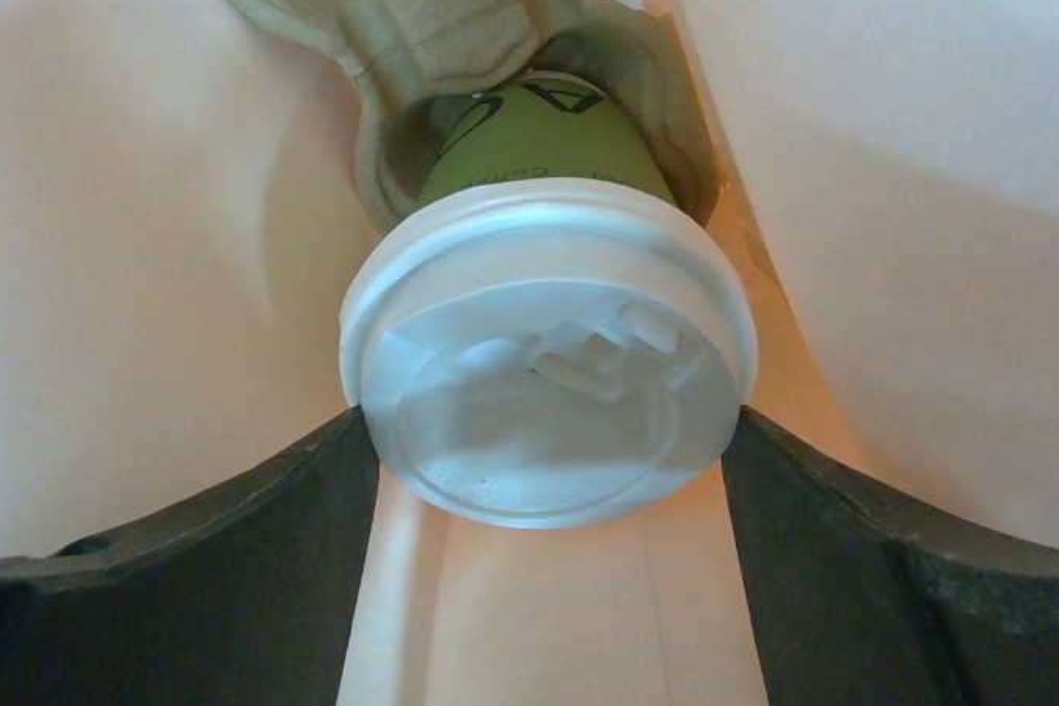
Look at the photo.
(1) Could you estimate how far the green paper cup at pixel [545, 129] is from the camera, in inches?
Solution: 5.9 in
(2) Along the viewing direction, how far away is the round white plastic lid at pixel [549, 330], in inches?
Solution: 4.6 in
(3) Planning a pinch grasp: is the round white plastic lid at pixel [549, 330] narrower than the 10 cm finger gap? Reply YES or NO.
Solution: YES
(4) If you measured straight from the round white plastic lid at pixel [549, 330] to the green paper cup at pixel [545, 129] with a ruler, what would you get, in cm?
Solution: 5.5 cm
